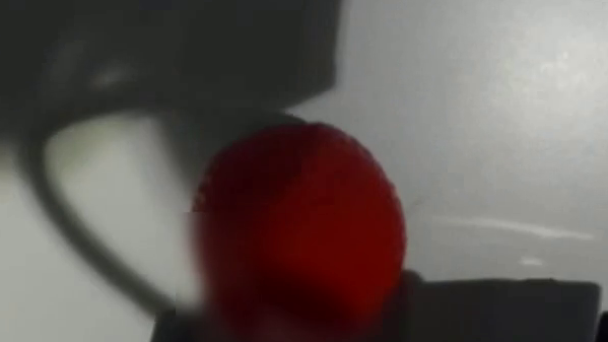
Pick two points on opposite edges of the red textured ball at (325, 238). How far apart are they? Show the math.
Physical size ≈ 3.9 cm
Edge pixels: (197, 255), (404, 229)
Size in pixels = √((404 − 197)² + (255 − 229)²) = 209 px
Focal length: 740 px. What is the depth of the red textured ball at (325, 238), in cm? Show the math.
Distance = focal length × physical size / size in pixels = 740 × 3.9 / 209 = 13.8 cm
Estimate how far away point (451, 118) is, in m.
0.167
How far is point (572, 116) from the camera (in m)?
0.166
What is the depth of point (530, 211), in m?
0.172
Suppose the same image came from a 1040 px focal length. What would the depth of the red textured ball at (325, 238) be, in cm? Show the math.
Distance = focal length × physical size / size in pixels = 1040 × 3.9 / 209 = 19.4 cm
